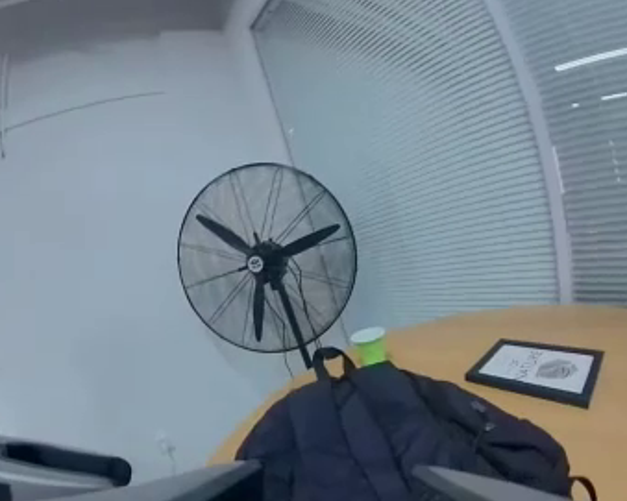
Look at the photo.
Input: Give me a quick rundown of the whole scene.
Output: A dark backpack sits at the edge of a curved wooden table, with a green cup and a black-framed picture also on the table. Behind it there's a large black fan against a pale wall, next to glass panels with blinds. Parts of the gripper show along the bottom edge.
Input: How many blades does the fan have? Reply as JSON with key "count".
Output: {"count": 3}
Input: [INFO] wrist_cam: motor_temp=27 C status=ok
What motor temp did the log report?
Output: 27 C
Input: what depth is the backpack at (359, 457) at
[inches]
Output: 10.6 inches.
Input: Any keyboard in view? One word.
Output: No
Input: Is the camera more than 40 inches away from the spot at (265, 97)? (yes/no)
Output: Yes.
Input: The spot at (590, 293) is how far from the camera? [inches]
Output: 21.4 inches.
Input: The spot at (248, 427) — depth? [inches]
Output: 18.4 inches.
